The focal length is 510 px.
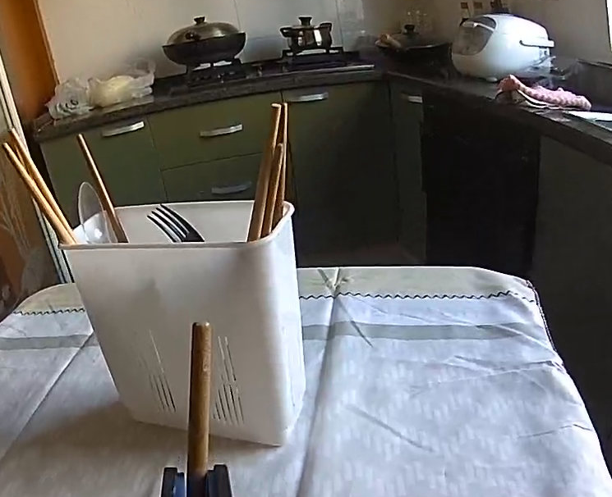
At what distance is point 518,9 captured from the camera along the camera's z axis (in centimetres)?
164.3

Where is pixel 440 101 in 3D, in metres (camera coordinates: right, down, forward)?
(0.410, -0.445, 1.430)

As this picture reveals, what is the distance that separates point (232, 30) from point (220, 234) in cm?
173.0

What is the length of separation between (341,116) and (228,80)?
420mm

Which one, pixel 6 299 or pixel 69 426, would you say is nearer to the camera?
pixel 69 426

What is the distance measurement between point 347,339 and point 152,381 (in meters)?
0.182

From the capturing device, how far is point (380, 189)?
1979mm

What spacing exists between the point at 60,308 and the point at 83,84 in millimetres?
1551

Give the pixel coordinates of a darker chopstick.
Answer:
(200, 398)

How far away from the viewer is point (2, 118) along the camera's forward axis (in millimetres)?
1387

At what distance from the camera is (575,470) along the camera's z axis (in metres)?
0.292

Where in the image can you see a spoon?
(94, 213)

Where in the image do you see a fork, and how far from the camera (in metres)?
[175,224], 0.333 metres

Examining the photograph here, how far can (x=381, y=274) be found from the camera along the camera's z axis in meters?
0.547

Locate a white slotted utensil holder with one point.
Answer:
(191, 316)

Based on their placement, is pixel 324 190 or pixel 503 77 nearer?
pixel 503 77

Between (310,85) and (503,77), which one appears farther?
(310,85)

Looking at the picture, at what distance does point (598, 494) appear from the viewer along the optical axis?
27.3cm

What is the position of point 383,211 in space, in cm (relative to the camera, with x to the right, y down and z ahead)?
(31.0, -15.5, 201.9)

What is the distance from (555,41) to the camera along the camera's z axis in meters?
1.510

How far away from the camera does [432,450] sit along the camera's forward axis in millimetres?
323
